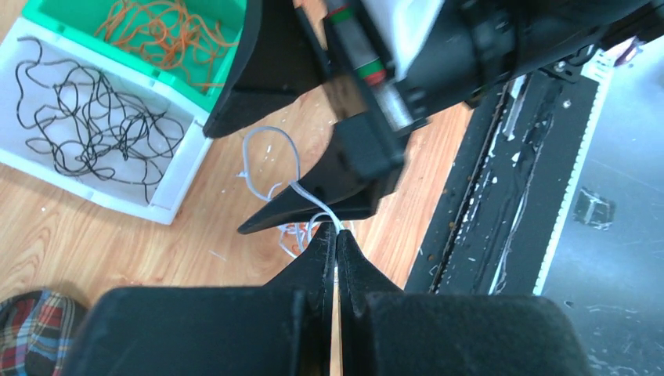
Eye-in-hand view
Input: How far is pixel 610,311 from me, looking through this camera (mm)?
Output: Approximately 430 mm.
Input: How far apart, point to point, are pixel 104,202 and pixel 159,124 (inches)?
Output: ~4.5 in
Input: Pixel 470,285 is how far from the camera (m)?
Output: Roughly 0.410 m.
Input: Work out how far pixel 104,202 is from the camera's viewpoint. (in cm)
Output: 29.0 cm, roughly.
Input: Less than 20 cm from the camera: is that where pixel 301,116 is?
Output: no
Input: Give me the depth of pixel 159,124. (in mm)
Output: It's 368 mm away.
